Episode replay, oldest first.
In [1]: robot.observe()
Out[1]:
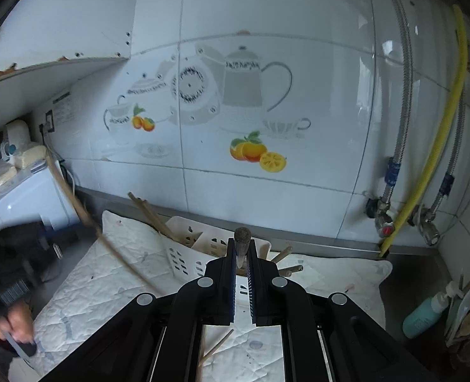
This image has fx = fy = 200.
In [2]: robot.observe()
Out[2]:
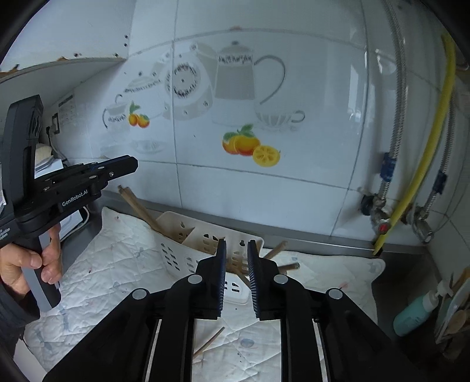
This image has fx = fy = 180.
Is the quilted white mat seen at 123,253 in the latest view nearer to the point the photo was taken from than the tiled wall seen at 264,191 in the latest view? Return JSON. {"result": false}
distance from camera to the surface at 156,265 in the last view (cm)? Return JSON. {"result_cm": 38.5}
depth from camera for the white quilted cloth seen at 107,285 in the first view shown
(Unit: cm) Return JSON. {"result_cm": 34.8}
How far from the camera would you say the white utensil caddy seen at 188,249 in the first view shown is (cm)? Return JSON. {"result_cm": 30.3}
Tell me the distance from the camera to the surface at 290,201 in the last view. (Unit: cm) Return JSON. {"result_cm": 32.0}
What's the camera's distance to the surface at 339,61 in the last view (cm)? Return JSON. {"result_cm": 17.5}
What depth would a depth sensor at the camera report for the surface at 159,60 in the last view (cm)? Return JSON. {"result_cm": 24.1}
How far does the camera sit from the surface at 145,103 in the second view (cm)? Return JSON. {"result_cm": 29.4}
